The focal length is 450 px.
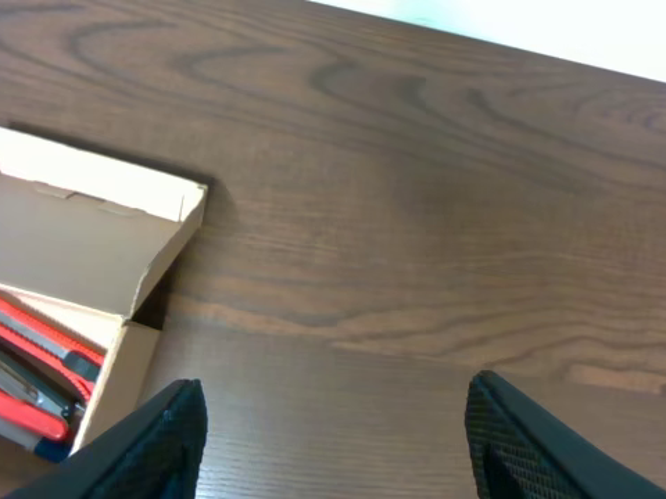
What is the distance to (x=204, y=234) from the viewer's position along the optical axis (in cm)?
40.9

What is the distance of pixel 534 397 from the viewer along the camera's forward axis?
1.361 ft

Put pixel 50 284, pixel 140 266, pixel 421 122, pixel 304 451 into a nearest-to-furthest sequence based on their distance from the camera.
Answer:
pixel 50 284, pixel 140 266, pixel 304 451, pixel 421 122

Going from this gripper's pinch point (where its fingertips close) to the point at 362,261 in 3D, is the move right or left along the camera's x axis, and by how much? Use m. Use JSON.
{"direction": "right", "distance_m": 0.028}

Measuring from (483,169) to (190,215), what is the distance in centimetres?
29.0

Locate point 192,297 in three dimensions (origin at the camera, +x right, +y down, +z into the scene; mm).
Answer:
(-124, 42, 396)

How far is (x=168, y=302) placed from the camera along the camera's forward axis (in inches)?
15.42

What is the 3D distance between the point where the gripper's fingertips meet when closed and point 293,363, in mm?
308

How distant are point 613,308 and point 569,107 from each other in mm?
220

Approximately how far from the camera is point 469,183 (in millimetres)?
454

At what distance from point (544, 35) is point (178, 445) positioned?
1.770 ft

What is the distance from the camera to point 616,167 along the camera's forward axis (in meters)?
0.481

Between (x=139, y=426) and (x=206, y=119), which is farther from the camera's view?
(x=206, y=119)

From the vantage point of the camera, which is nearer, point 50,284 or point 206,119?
point 50,284

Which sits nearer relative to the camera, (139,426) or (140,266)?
(139,426)

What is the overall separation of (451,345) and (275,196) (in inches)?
8.47

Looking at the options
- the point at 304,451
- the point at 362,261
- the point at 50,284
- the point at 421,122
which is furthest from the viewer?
the point at 421,122

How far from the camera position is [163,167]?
0.418 meters

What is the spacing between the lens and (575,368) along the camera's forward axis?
42.6 centimetres

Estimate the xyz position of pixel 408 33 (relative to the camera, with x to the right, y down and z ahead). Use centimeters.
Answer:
(8.2, -23.3, 48.3)

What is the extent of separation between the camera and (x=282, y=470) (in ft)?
1.227

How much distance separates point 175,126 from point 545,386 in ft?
1.398

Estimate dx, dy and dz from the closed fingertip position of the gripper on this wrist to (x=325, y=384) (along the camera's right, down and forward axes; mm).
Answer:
(-6, 84, 299)

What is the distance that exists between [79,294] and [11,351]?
12.6 cm

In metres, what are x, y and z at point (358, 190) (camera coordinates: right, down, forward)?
(0.025, -0.057, 0.437)

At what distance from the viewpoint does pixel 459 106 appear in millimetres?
472

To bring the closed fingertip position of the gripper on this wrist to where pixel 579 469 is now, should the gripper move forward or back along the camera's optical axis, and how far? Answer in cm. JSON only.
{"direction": "back", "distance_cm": 3.9}
